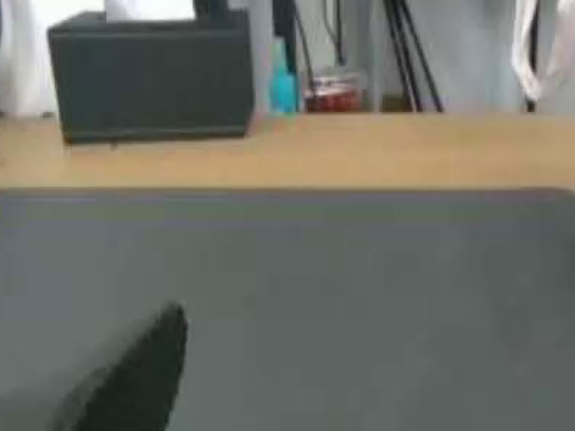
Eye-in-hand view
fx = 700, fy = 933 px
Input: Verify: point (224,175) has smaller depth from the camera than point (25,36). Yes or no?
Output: yes
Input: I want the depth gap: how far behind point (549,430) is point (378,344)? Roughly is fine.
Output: It's 9cm farther away.
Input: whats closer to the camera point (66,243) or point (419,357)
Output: The nearer one is point (419,357).
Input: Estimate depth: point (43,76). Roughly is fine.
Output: Roughly 97cm.
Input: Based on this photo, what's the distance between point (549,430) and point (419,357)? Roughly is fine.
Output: Best guess: 9cm.
